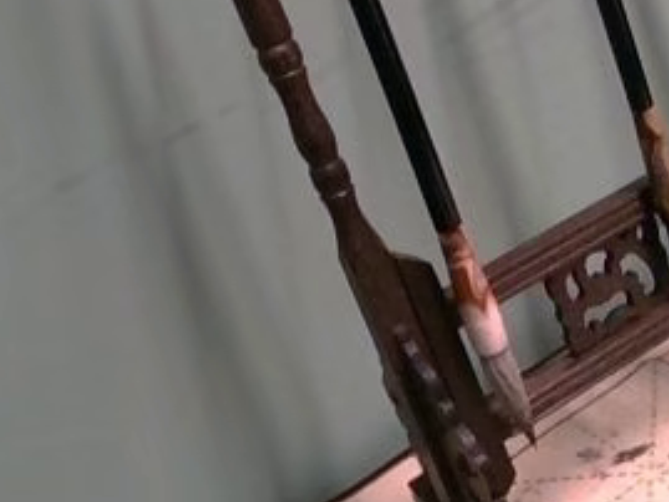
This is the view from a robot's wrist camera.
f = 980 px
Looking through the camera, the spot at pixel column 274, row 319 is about 16 inches away.
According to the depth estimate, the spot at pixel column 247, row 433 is 16 inches from the camera.
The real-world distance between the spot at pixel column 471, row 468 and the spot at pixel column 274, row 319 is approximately 5 inches.
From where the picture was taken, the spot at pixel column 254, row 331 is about 16 inches away.
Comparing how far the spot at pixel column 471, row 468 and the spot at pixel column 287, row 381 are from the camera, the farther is the spot at pixel column 287, row 381.
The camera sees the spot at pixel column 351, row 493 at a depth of 14 inches.
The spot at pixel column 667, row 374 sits 13 inches from the camera.
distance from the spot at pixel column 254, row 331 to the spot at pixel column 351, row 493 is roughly 3 inches
